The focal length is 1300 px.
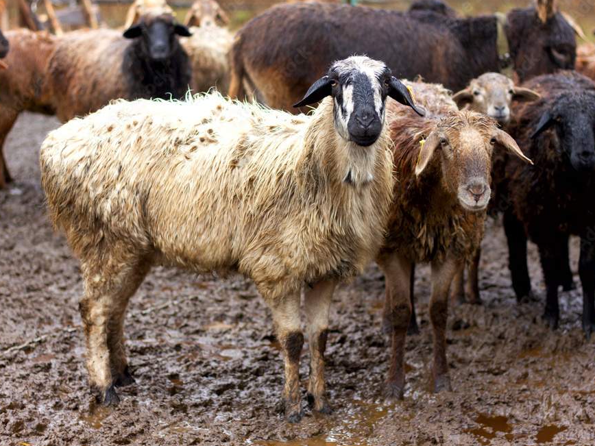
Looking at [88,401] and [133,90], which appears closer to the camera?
[88,401]

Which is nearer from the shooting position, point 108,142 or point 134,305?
point 108,142

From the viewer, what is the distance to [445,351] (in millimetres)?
10190

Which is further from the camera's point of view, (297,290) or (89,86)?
(89,86)

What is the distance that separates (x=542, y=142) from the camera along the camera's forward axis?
36.5 ft

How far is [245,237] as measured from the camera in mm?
8567

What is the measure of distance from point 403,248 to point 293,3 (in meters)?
7.24

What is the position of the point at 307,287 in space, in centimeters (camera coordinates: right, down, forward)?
(7, 45, 899)

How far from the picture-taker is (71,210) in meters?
9.15

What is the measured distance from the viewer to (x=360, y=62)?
8060mm

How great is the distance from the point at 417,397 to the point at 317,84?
2.66m

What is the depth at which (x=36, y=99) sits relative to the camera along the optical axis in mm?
18417

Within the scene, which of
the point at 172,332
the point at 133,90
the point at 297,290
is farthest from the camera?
the point at 133,90

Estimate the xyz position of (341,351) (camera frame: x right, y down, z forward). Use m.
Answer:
(0.36, 1.07, 10.88)

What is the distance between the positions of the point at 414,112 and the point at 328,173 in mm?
2230

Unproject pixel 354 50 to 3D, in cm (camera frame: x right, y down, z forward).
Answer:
(67, -204, 1536)

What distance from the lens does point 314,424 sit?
8537mm

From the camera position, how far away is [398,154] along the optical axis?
9.71 m

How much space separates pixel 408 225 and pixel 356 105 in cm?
195

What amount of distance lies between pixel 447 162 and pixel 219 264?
1.68 metres

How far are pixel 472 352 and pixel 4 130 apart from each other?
9993mm

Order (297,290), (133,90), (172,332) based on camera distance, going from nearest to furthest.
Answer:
1. (297,290)
2. (172,332)
3. (133,90)

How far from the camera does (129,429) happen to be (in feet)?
27.6
